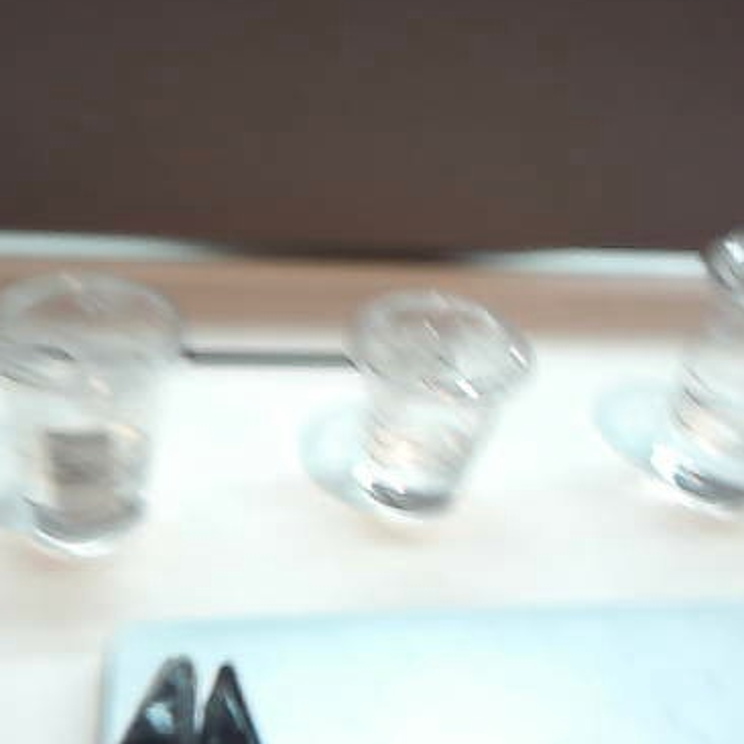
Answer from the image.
- How far is the cup near (x=80, y=346) from the end effector fingertips (meters)? A rough figure will do. Return JSON.
- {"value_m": 0.35}
